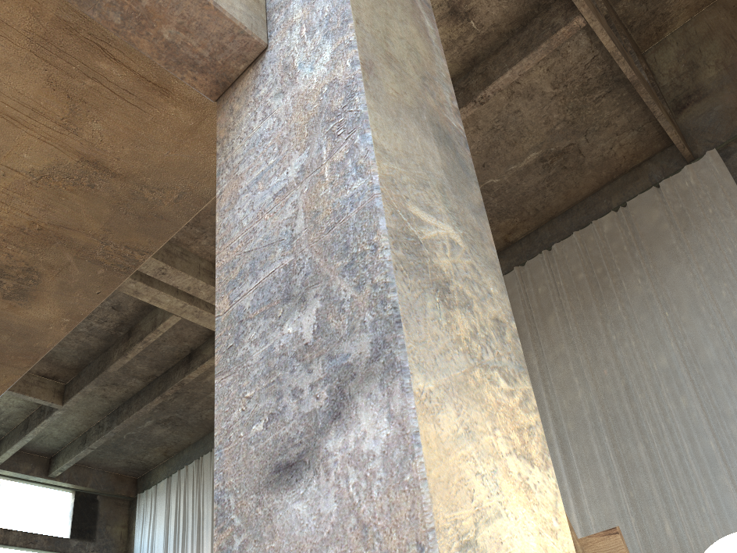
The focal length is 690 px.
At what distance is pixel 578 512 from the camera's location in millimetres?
9736

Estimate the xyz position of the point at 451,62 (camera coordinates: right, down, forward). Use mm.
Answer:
(1156, -2930, 10033)

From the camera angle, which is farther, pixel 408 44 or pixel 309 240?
pixel 408 44

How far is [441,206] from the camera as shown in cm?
214

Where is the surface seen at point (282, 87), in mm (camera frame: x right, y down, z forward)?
(-298, -646, 2503)

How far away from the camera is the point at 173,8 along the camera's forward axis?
8.41 feet

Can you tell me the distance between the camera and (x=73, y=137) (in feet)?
11.7

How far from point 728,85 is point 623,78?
2157 mm

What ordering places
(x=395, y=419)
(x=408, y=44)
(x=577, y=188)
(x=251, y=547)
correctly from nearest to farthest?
1. (x=395, y=419)
2. (x=251, y=547)
3. (x=408, y=44)
4. (x=577, y=188)

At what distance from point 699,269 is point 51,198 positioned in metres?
9.10

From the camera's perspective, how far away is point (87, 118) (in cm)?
350

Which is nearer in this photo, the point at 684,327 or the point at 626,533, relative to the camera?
the point at 626,533

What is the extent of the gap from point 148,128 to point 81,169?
0.47 meters

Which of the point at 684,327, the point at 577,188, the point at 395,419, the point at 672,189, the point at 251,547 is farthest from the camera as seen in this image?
the point at 577,188

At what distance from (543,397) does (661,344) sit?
2.01 m

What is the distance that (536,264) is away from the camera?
1233cm

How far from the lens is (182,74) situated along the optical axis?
2.76 metres

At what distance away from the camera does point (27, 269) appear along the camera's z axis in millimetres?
4259

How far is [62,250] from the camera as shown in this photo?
417 cm

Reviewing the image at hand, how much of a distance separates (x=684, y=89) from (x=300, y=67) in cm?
1123

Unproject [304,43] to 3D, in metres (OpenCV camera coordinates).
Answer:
(-0.22, -0.79, 2.51)

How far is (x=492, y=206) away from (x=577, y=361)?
3152 mm
